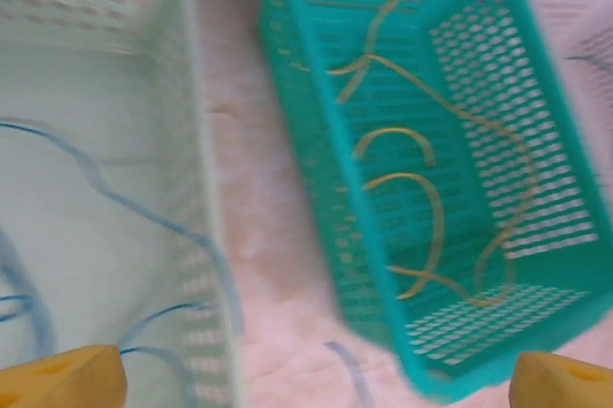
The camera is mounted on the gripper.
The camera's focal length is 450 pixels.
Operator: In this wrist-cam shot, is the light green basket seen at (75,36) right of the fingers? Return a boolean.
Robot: false
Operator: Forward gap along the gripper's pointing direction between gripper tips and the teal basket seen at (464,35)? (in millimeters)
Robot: 411mm
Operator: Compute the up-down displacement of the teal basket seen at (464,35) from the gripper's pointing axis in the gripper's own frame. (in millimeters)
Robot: 28mm up
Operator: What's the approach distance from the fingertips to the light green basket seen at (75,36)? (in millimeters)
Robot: 242mm
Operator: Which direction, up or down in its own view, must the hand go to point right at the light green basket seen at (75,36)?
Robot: up
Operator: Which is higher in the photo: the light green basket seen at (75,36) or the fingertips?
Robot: the light green basket seen at (75,36)
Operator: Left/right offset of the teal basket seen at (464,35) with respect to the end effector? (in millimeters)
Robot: 146mm to the right
